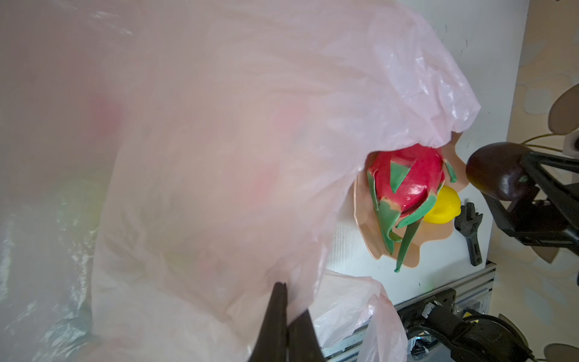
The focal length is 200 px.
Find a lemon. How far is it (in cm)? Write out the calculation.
Position in the image: (445, 210)
Edges: (437, 223), (455, 191)
Apparent size = √((455 - 437)² + (223 - 191)²) = 37 px
True size ≈ 5.8 cm
Distance = focal length · true size / apparent size = 200 · 5.8 / 37 = 31.4 cm
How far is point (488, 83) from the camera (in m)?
0.464
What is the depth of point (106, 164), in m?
0.201
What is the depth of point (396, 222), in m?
0.302
